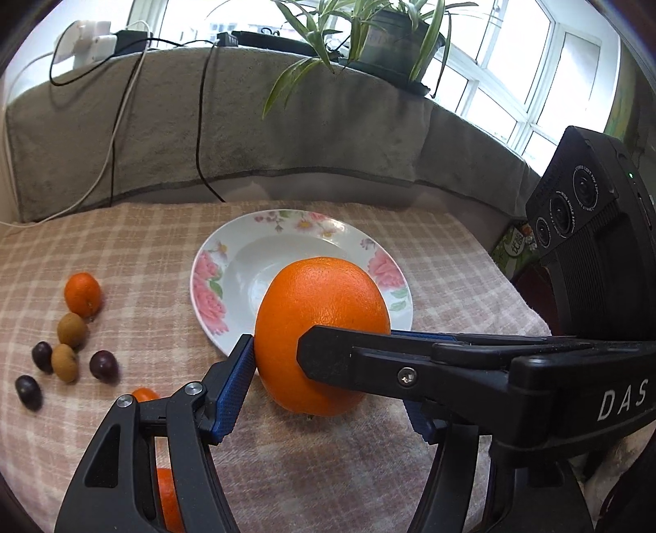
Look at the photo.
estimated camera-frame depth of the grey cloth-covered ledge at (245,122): 25.2 centimeters
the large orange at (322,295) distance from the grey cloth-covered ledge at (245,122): 26.1 centimeters
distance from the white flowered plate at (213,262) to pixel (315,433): 14.8 centimeters
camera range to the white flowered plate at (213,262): 18.9 centimeters
